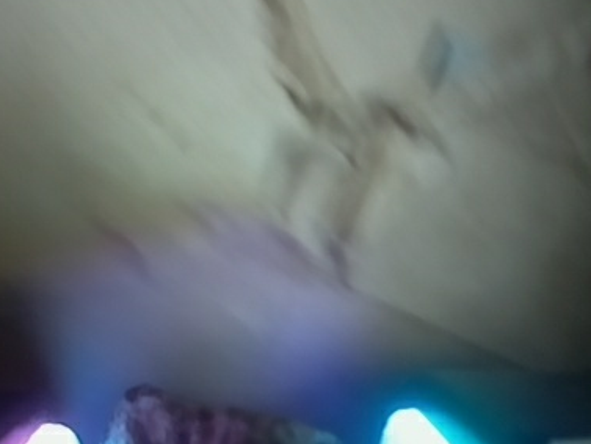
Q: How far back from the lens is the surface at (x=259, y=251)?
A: 0.081 meters
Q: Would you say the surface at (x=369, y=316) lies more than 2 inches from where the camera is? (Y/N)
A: Y
